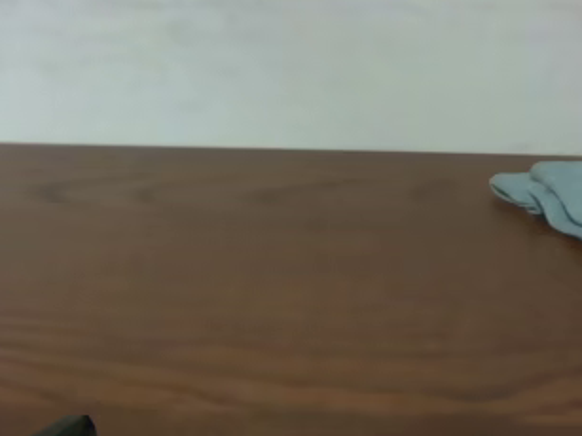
**Question:** Is point (173, 425) nearer the camera than point (109, 23), or is it the reverse? Answer in JSON.
**Answer:** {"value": "point (173, 425)"}

**Question:** Taking depth into account, what's the distance between point (228, 287) and point (342, 345) (mm)? No need to be exact. Answer in JSON.
**Answer:** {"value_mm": 98}

**Question:** Who's farther from the camera here, point (491, 35) or point (48, 383)? Answer in JSON.
**Answer:** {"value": "point (491, 35)"}

**Question:** What depth does the camera see point (433, 304) at (mm)? No need to be exact. Answer in JSON.
**Answer:** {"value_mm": 389}

**Question:** Please verify whether the lens is less than 560mm from point (342, 345). Answer in JSON.
**Answer:** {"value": true}

